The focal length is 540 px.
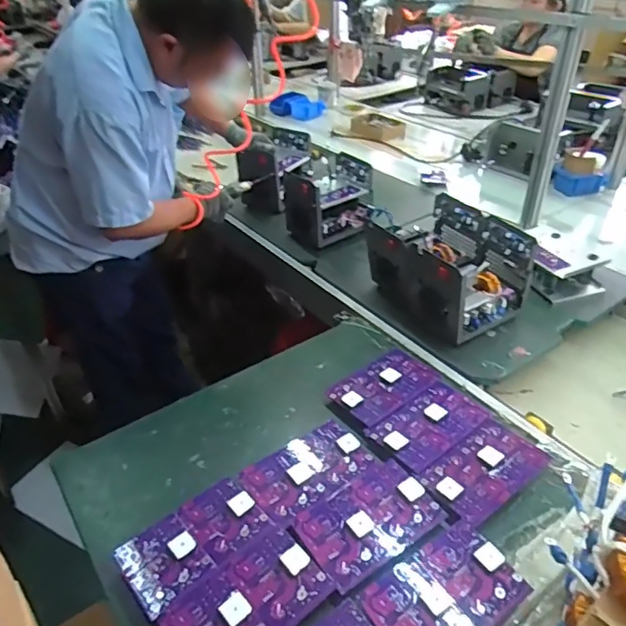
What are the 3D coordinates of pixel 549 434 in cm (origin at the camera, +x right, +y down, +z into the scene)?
(42.3, 21.8, 96.0)

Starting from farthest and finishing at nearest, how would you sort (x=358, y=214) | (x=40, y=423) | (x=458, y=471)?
(x=40, y=423), (x=358, y=214), (x=458, y=471)

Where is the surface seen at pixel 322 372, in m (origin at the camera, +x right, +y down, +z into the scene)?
(0.019, 0.121, 1.098)

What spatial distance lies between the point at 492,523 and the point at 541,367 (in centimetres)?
50.5

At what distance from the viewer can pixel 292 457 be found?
0.883 metres

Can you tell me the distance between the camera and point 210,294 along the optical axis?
2.198 meters

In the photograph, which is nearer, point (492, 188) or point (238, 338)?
point (492, 188)

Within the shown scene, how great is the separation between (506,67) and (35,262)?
7.271ft

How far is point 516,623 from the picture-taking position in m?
0.695

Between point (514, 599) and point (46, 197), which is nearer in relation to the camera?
point (514, 599)

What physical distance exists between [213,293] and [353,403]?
4.364 ft

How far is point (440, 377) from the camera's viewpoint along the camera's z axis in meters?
1.043

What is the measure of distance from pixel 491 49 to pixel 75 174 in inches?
82.86

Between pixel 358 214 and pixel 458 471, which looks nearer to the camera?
pixel 458 471

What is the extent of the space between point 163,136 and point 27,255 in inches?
17.42

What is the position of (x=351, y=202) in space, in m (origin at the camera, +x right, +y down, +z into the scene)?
(0.107, -0.304, 1.483)

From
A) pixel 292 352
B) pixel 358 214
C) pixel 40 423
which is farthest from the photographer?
pixel 40 423

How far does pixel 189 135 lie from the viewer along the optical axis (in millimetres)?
2625

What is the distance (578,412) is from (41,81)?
1.302m

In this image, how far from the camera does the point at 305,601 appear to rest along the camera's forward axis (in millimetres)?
703

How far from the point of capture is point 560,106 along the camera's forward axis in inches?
52.78

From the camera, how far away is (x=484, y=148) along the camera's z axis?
1.933 metres

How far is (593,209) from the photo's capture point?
175.6cm
